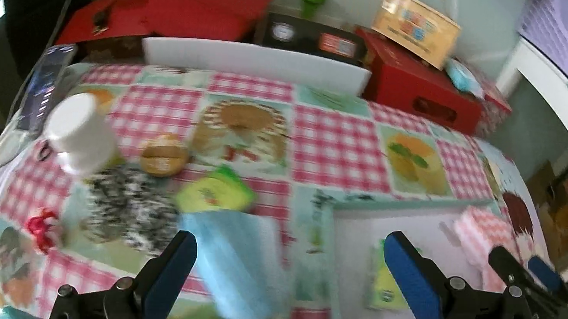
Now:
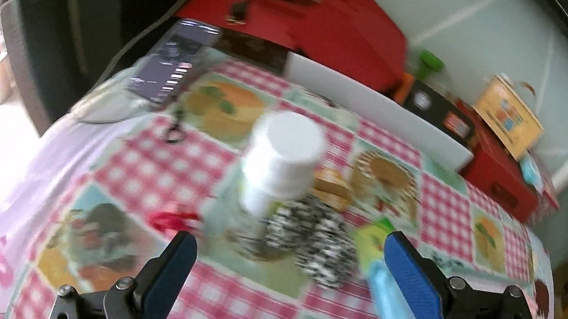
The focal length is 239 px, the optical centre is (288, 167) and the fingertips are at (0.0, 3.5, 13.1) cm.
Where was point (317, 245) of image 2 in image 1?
[133, 213]
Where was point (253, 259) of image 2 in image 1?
[100, 242]
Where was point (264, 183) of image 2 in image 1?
[67, 166]
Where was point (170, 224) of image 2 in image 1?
[35, 226]
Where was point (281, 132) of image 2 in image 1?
[56, 116]
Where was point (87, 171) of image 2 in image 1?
out of view
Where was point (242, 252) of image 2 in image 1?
[92, 237]
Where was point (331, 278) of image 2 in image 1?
[147, 245]
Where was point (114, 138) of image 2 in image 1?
[10, 172]
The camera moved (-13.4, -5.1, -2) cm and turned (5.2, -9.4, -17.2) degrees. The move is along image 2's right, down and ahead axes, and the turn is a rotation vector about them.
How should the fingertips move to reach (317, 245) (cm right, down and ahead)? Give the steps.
Same point in image 1: (133, 213)
Lens distortion: too large to triangulate
Depth by eye ≈ 20.0 cm
Right of the camera ≈ 2.5 cm
Down from the camera ≈ 6.9 cm
From the fingertips = (right, down, depth) - fingertips = (2.5, 6.9, 20.0) - (0.0, 3.5, 13.1) = (2.5, 3.4, 6.9) cm
Would closing now pinch that exact spot? no
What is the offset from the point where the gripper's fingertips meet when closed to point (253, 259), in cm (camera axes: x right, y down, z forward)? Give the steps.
Same point in image 1: (100, 242)
Lens distortion: too large to triangulate
Depth by eye ≈ 20.7 cm
Right of the camera ≈ -3.3 cm
Down from the camera ≈ 8.5 cm
From the fingertips = (right, down, depth) - fingertips = (-3.3, 8.5, 20.7) - (0.0, 3.5, 13.1) = (-3.3, 5.0, 7.6) cm
Would closing now pinch that exact spot? no
